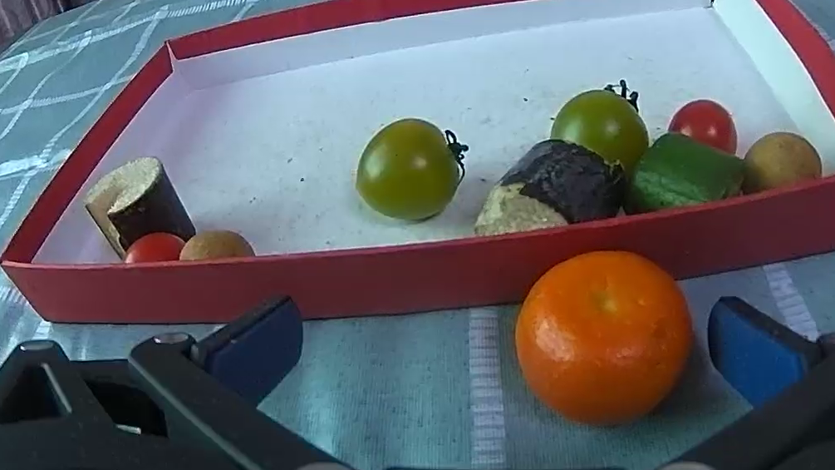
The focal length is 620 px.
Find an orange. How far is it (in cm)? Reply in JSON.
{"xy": [604, 335], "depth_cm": 13.5}
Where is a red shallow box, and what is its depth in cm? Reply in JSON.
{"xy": [257, 114], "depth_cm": 29.7}
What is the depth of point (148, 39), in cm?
43.0
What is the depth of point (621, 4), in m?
0.321
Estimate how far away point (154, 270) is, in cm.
16.7
